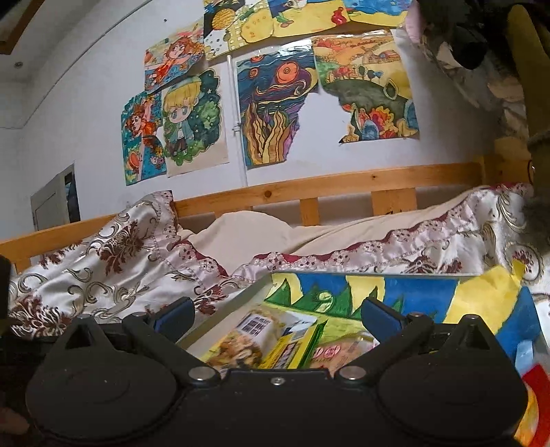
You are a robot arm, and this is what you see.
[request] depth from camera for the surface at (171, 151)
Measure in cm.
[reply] I'd say 83.9cm.
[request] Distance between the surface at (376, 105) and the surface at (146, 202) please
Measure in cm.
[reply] Around 70.4cm.
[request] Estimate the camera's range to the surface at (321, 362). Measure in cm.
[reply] The depth is 18.6cm.
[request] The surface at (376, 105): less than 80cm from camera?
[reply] yes
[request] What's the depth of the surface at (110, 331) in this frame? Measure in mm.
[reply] 73mm from the camera.
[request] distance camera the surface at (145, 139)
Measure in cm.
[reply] The depth is 86.7cm.
